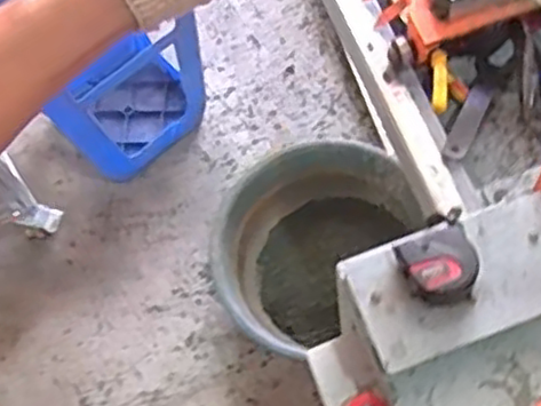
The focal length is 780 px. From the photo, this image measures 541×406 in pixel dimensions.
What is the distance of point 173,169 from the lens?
1.605m

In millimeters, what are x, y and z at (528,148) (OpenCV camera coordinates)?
(297, -63, 883)

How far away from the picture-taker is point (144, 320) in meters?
1.462

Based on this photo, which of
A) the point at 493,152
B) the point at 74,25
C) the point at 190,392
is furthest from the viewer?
the point at 190,392

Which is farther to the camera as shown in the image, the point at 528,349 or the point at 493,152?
the point at 493,152

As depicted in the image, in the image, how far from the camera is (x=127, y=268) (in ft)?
4.971

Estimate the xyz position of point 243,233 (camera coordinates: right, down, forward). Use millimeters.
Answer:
(-50, 57, 1438)

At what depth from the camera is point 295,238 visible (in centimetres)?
146.8

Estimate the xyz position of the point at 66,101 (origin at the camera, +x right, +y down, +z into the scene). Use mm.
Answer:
(-415, -208, 1598)

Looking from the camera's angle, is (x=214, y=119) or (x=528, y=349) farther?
(x=214, y=119)

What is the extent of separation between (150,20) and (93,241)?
3.948 ft

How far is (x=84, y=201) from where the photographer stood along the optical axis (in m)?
1.584

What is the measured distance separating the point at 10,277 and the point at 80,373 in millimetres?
247

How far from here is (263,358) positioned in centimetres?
139.2

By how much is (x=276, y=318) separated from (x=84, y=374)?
35.9cm

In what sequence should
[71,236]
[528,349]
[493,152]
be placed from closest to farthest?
[528,349] < [493,152] < [71,236]

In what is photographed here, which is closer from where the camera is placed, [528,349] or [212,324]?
[528,349]

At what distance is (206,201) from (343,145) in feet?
1.049

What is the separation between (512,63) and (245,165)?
73.9 cm

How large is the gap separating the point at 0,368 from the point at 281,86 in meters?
0.776

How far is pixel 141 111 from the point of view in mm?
1621

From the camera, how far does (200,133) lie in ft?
5.316

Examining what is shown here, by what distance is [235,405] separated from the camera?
4.549 ft
